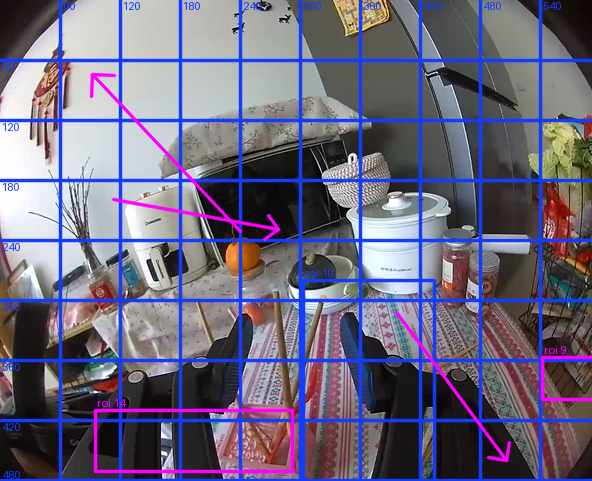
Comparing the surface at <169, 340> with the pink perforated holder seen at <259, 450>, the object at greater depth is the surface at <169, 340>.
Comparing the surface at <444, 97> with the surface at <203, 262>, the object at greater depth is the surface at <203, 262>.
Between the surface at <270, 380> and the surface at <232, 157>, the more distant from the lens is the surface at <232, 157>.
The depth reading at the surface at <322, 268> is 48 centimetres.
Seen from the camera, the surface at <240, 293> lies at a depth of 50 centimetres.
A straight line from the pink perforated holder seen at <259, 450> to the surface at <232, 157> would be 62 centimetres long.
